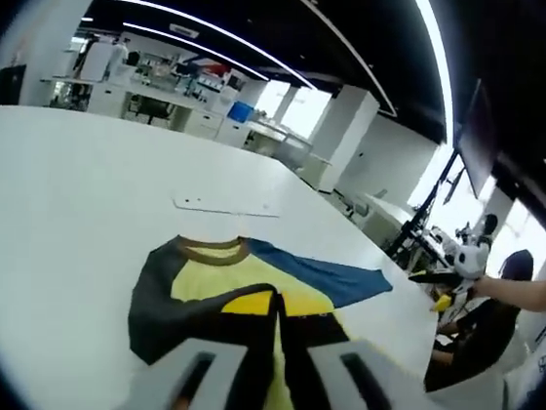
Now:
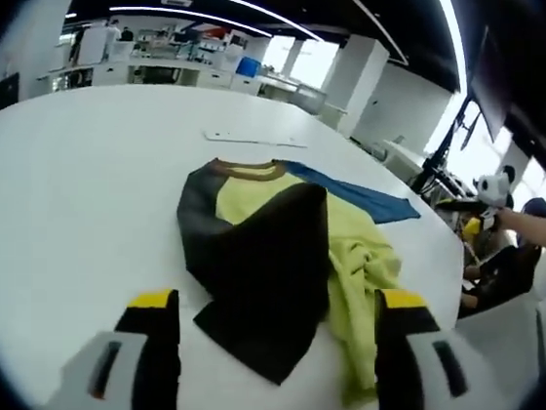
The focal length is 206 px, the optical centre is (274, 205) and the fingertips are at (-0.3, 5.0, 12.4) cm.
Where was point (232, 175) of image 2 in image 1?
[192, 257]
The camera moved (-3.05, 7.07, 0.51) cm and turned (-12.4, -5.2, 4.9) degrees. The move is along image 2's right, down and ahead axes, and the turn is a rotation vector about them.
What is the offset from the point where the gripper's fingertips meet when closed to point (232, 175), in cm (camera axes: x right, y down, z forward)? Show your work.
In image 1: (192, 257)
Lens distortion: too large to triangulate
Estimated depth: about 31.5 cm
Right of the camera = (x - centre x) * depth / focal length = (232 - 274) * 31.5 / 206 = -6.4 cm
Down from the camera = (y - centre y) * depth / focal length = (175 - 205) * 31.5 / 206 = -4.6 cm
From the fingertips = (right, down, depth) - fingertips = (-6.4, -4.6, 31.5) - (-0.3, 5.0, 12.4) = (-6.1, -9.6, 19.1) cm
Would the fingertips close on that exact spot? no
